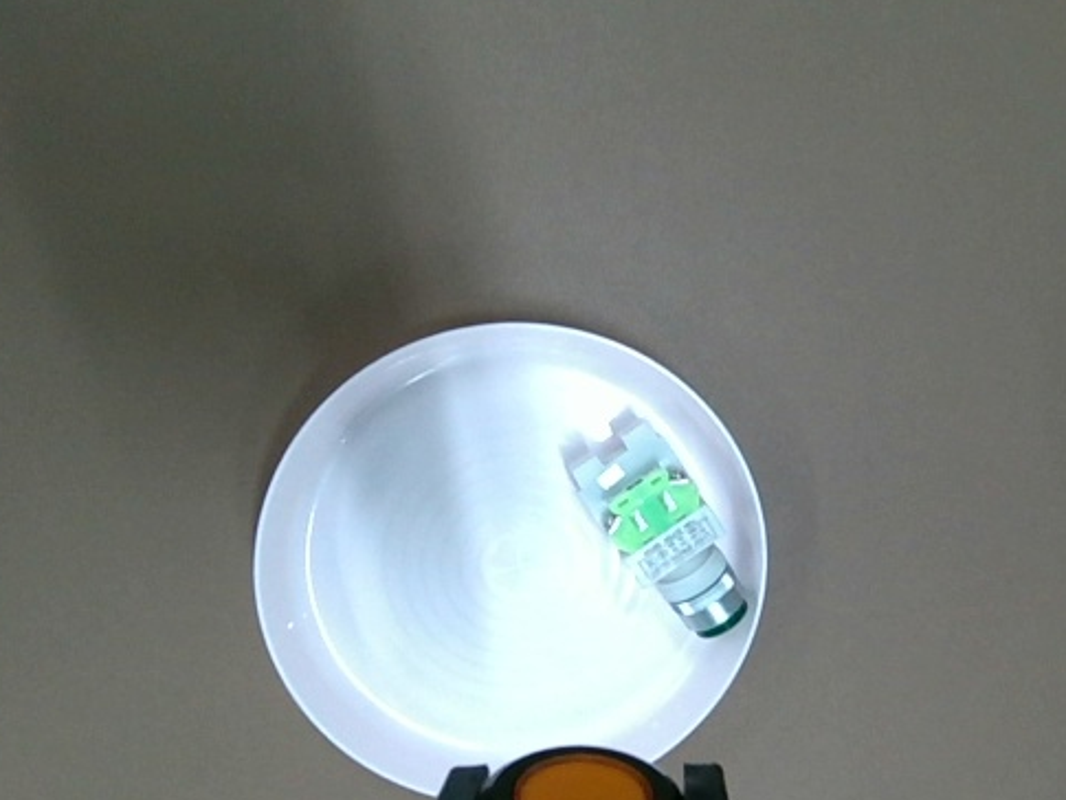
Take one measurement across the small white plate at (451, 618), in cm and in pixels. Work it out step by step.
Physical size ≈ 18.3 cm
Edge pixels: (255, 589), (761, 513)
Apparent size = sqrt((761 - 255)^2 + (589 - 513)^2) = 512 px
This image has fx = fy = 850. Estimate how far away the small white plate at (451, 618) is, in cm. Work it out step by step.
Depth = focal length * physical size / apparent size = 850 * 18.3 / 512 = 30.4 cm
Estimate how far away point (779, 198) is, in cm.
30.8
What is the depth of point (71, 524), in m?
0.293
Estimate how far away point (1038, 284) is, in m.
0.334
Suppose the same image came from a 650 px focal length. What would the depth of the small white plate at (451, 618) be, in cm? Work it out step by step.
Depth = focal length * physical size / apparent size = 650 * 18.3 / 512 = 23.2 cm
